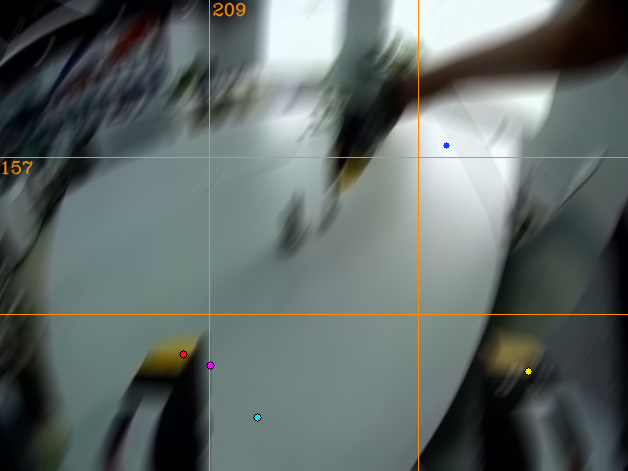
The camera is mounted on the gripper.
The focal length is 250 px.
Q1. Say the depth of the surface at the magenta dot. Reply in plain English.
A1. Roughly 21.5cm.

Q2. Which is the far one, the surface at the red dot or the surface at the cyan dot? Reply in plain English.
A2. the surface at the cyan dot

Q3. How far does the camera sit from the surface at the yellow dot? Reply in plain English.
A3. I'd say 6.0cm.

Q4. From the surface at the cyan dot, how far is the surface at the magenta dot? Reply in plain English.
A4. That's roughly 7.3cm.

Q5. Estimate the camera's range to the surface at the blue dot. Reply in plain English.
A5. Looks like 81.1cm.

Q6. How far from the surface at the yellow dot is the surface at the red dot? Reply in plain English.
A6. Roughly 14.3cm in a straight line.

